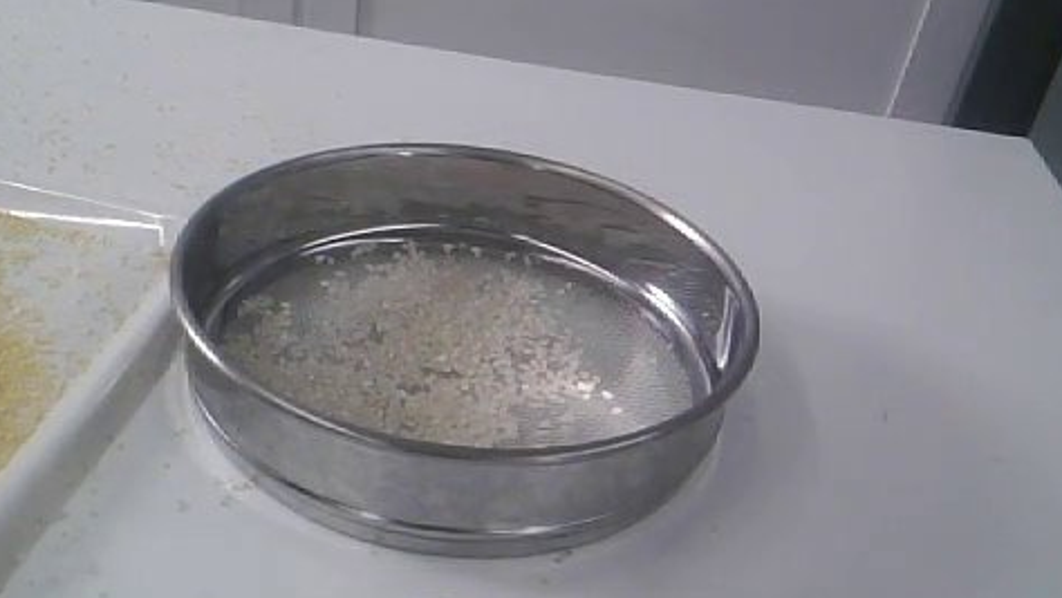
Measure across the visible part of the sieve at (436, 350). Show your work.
Real size ≈ 18.5 cm
Opposite edges: (187, 350), (756, 350)
Apparent size = 756 − 187 = 569 px
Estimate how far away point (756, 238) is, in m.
0.536
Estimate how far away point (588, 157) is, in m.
0.595
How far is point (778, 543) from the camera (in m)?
0.360
